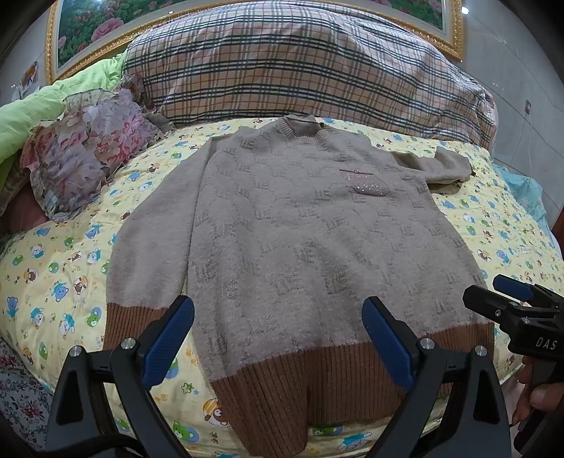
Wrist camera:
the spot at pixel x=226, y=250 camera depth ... 217 millimetres
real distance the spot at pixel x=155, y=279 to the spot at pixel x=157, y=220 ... 111 millimetres
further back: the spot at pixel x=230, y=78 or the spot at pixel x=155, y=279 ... the spot at pixel x=230, y=78
